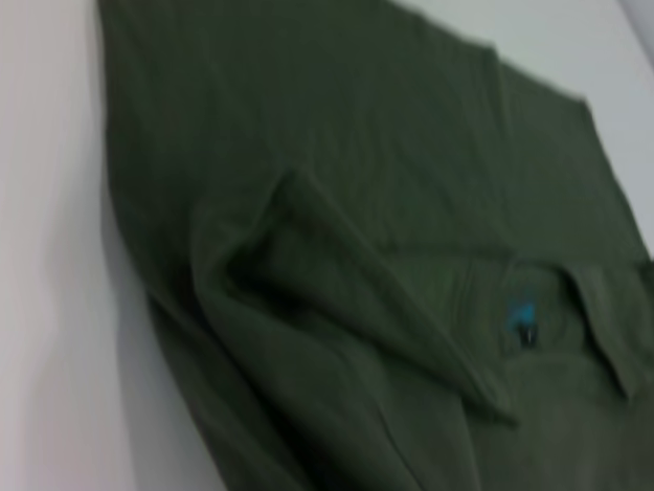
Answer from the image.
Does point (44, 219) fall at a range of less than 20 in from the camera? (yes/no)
Yes.
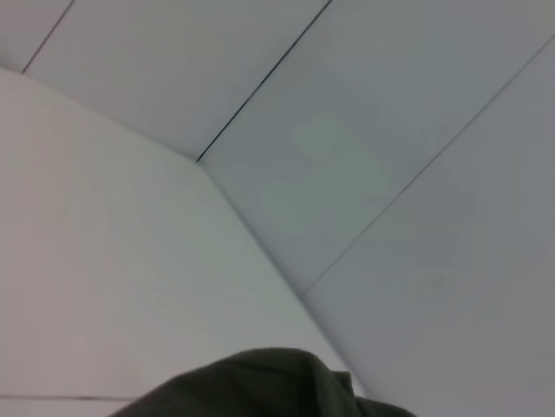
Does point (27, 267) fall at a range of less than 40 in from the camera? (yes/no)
Yes.
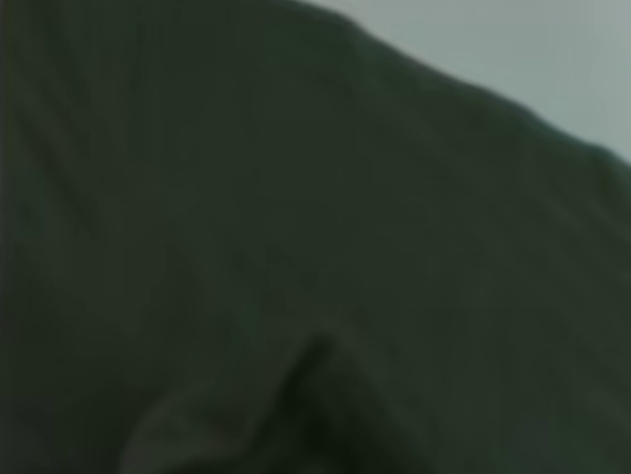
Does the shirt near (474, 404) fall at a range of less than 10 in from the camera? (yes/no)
No.
